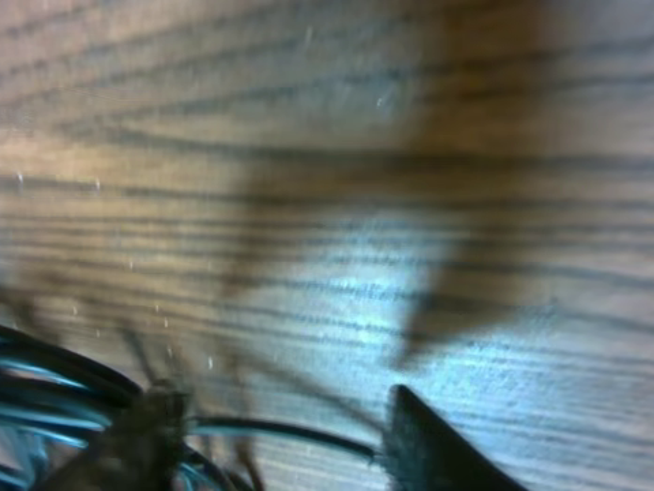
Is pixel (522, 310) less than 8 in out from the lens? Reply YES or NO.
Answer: YES
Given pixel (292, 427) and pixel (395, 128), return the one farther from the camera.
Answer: pixel (292, 427)
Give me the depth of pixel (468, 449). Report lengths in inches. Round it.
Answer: 3 in
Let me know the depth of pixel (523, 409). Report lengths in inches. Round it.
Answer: 4 in
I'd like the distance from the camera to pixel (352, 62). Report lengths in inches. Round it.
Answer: 3 in
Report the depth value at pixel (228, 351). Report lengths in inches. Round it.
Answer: 5 in
